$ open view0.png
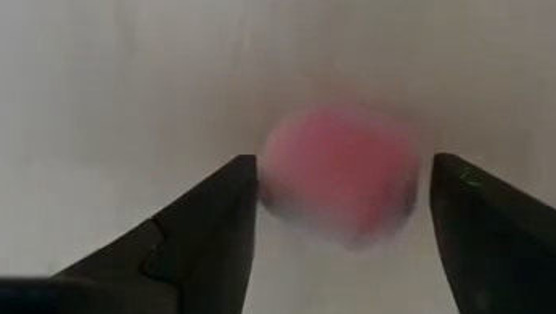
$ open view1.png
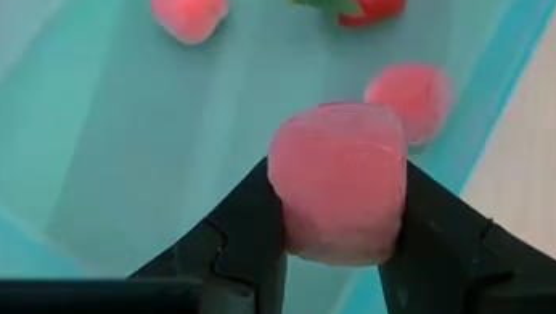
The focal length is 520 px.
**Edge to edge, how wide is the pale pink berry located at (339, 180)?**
about 2.2 centimeters

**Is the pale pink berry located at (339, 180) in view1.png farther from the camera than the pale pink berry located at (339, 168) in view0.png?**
no

